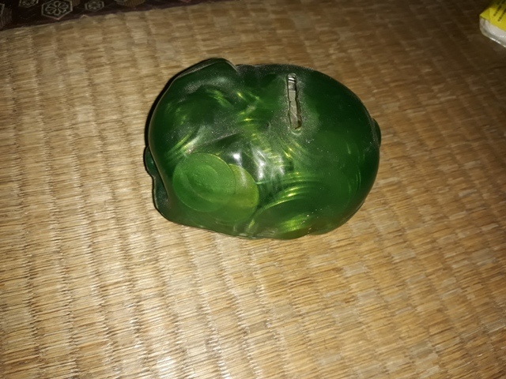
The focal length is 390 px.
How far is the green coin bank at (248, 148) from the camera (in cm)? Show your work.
Endpoints: (144, 148), (379, 148)
True size ~ 11.8 cm
Size in pixels = 379 - 144 = 235 px
Distance = focal length * true size / size in pixels = 390 * 11.8 / 235 = 19.6 cm
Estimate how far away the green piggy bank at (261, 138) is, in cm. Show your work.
Endpoints: (144, 148), (379, 148)
True size ~ 11.8 cm
Size in pixels = 379 - 144 = 235 px
Distance = focal length * true size / size in pixels = 390 * 11.8 / 235 = 19.6 cm
